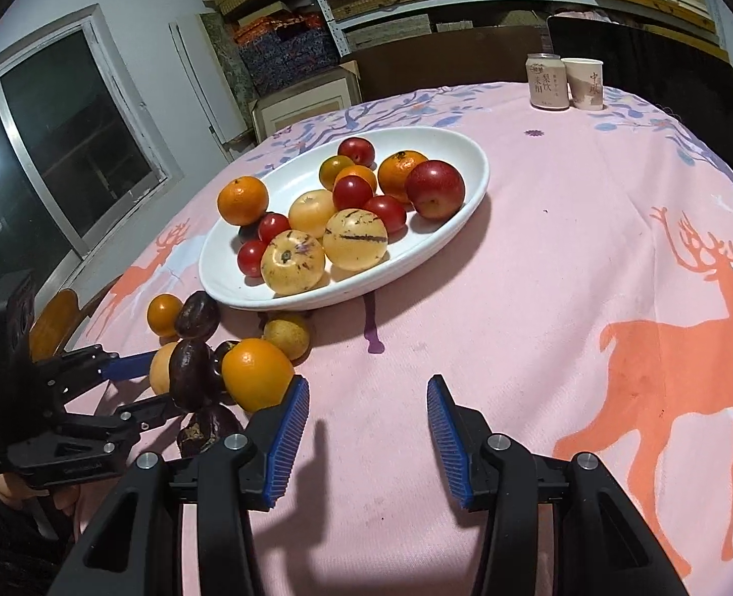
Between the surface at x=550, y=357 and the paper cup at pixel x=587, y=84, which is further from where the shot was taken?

The paper cup at pixel x=587, y=84 is the more distant one.

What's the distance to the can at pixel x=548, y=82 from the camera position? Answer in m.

Roughly 0.320m.

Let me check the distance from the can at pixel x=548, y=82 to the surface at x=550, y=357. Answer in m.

I get 0.440m.

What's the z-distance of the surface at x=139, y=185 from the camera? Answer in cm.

About 110.6cm.

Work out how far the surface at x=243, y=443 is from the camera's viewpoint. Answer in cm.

7.3cm, roughly.

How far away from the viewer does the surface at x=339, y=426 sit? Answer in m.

The camera is 0.139m from the surface at x=339, y=426.

